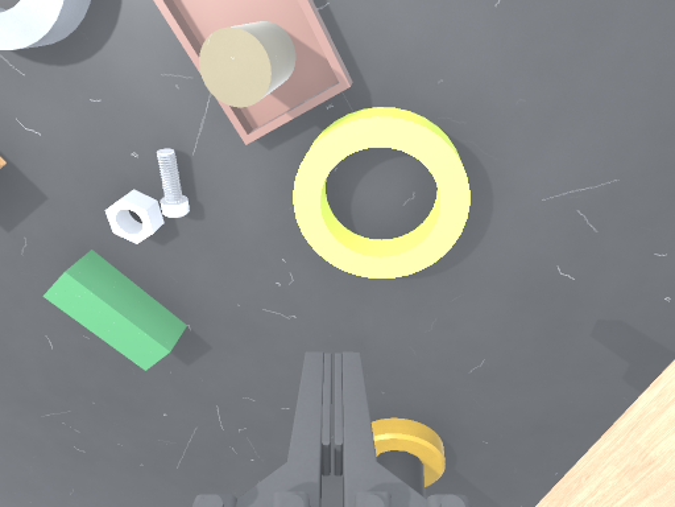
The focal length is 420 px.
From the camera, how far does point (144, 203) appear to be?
11.99 inches

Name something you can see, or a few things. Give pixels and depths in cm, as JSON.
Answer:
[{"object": "bolt", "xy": [172, 185], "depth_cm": 29.2}, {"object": "tray", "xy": [306, 36], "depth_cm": 24.3}, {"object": "cylinder", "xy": [247, 62], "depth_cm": 20.0}, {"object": "block", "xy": [116, 310], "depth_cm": 33.3}, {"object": "nut", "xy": [128, 222], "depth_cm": 32.0}]

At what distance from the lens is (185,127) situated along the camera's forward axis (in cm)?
28.3

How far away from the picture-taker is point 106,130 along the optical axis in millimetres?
291

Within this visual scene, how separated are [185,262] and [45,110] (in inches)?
5.50

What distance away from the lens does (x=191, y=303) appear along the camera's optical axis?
363mm

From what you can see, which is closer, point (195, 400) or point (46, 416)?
point (195, 400)

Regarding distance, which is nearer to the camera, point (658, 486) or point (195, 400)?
point (195, 400)

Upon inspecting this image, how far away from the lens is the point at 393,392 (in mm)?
389

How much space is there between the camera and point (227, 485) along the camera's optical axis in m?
0.51

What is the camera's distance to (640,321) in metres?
0.32

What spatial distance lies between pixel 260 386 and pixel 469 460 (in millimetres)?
223

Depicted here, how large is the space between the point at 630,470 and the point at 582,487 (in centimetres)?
16.5

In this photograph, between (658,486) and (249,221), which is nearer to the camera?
(249,221)

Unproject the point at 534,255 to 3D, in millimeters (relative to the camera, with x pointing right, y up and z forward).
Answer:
(140, -1, 300)

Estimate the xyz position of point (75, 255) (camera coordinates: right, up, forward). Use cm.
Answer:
(-21.7, -0.2, 35.2)

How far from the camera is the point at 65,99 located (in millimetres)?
283

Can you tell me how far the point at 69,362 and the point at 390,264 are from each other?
0.35m
